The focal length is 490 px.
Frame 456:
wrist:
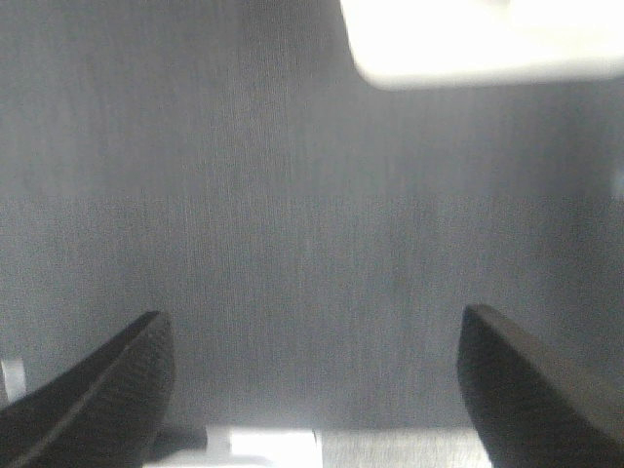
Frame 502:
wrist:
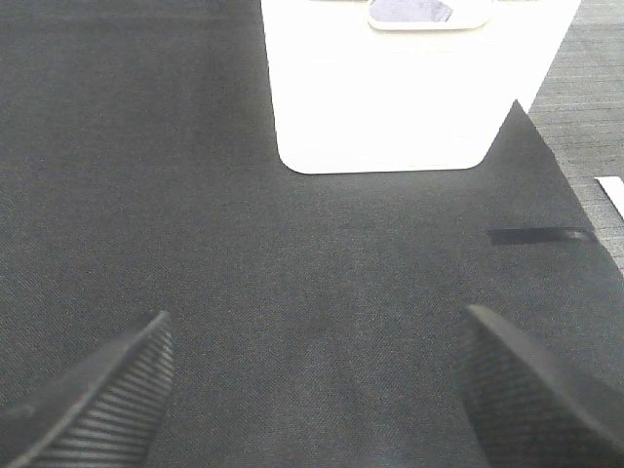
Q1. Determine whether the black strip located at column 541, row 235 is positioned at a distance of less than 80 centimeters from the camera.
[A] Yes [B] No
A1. A

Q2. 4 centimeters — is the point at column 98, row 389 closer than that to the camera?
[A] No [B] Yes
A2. A

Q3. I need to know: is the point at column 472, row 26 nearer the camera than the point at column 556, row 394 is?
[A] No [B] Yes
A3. A

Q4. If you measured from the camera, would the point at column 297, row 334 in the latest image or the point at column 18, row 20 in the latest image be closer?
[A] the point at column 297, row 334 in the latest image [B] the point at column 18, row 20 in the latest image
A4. A

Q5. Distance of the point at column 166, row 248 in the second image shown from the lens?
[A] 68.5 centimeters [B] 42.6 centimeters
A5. B

